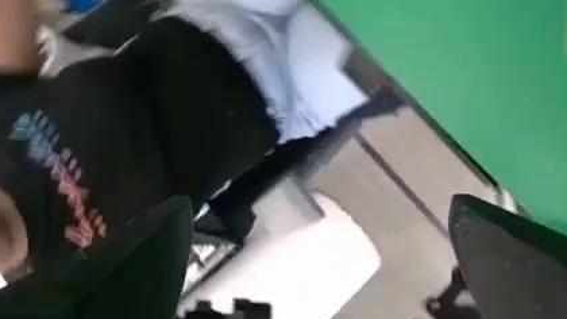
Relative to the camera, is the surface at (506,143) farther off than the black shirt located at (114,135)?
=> No
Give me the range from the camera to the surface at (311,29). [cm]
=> Estimated at 69.5cm.
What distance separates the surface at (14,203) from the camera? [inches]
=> It's roughly 23.2in from the lens.
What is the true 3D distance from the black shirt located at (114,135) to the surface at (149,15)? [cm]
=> Estimated: 35.1cm.
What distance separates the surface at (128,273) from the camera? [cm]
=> Somewhere near 7.1cm.
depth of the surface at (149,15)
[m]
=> The surface at (149,15) sits about 0.864m away.
